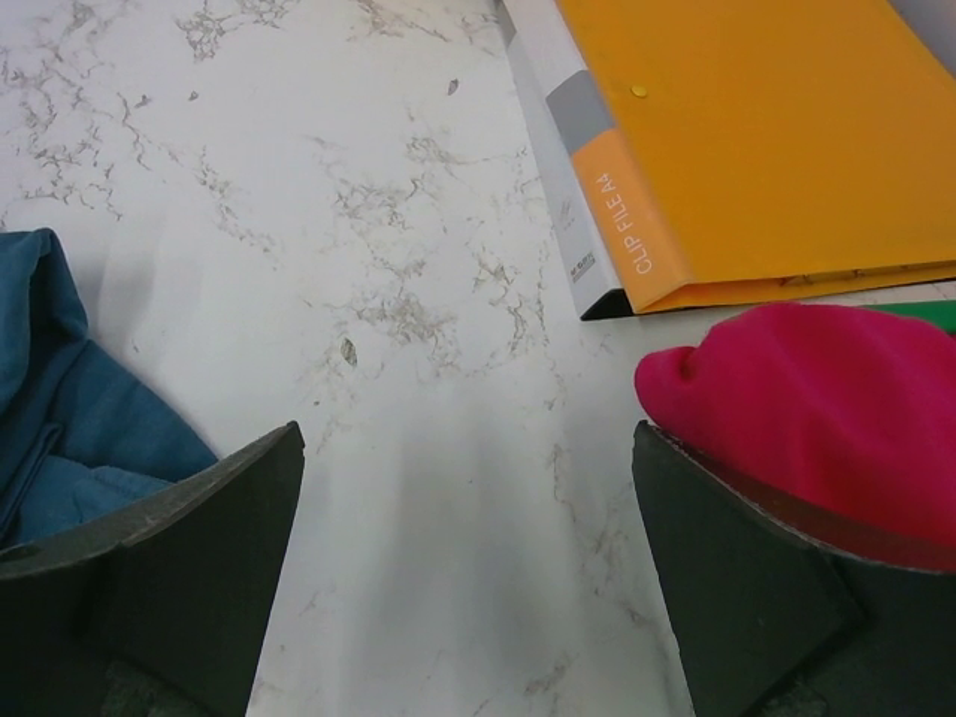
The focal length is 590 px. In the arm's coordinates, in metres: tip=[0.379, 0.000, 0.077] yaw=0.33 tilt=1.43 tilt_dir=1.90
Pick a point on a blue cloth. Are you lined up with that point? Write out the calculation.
Blue cloth: at (91, 441)
Spot straight below the gripper: (468, 518)
Error right in the image: about -0.135 m
Error up in the image: about 0.025 m
Image right, in the arm's axes = (cos(yaw), sin(yaw)) = (cos(0.33), sin(0.33)) = (0.946, 0.324)
Image up, in the arm's axes = (-sin(yaw), cos(yaw)) = (-0.324, 0.946)
Move = error right * image right + error up * image up = -0.135 * (0.946, 0.324) + 0.025 * (-0.324, 0.946) = (-0.136, -0.020) m
New position = tip + move = (0.379, 0.000) + (-0.136, -0.020) = (0.243, -0.020) m
Length of the move = sqrt((-0.136)^2 + (-0.020)^2) = 0.137 m
Lined up (within 0.02 m)? 0.137 >= 0.02, so no
